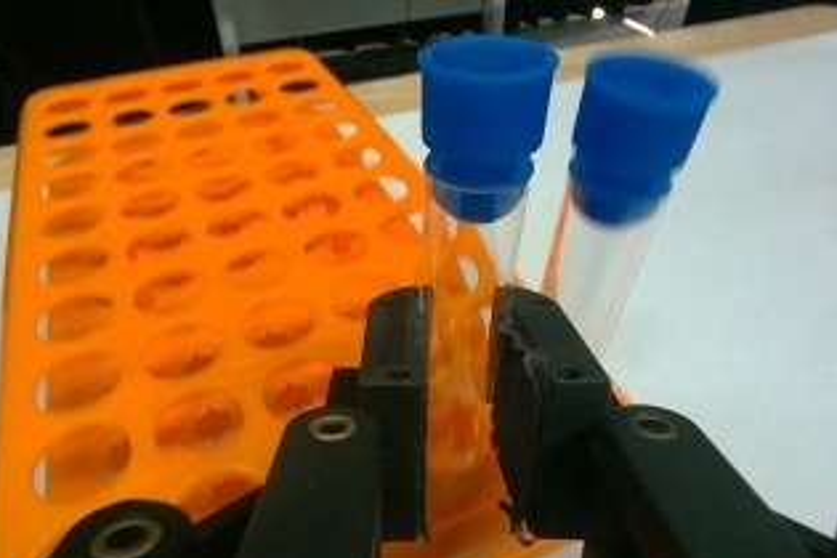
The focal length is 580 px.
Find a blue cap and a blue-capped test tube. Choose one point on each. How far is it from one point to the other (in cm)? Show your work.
Blue cap: pixel (484, 112), depth ≈ 5.6 cm
Blue-capped test tube: pixel (649, 96), depth ≈ 6.9 cm
Gap across the image ≈ 2.3 cm
Depth gap = 6.9 − 5.6 = 1.3 cm
Straight-line distance = √(gap across the image² + depth gap²) = √(2.3² + 1.3²) = 2.6 cm
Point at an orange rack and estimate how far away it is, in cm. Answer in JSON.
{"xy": [219, 192], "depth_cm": 18.8}
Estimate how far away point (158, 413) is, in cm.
12.0
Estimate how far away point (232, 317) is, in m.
0.141
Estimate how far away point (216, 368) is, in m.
0.129
